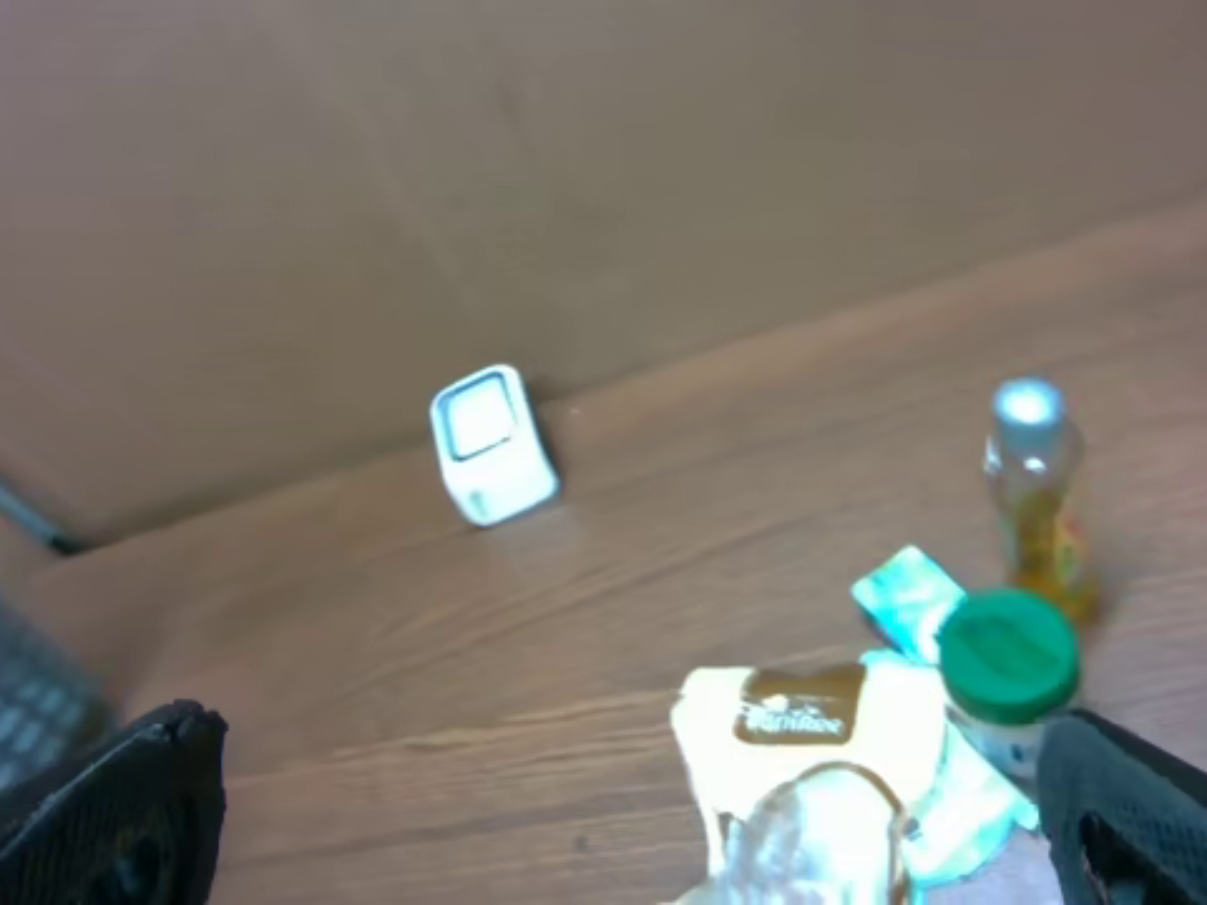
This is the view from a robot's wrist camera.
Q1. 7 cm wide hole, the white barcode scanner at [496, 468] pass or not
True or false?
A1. False

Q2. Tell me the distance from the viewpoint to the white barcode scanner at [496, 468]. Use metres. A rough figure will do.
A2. Around 0.72 m

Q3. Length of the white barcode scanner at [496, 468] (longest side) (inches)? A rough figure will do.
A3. Around 5 in

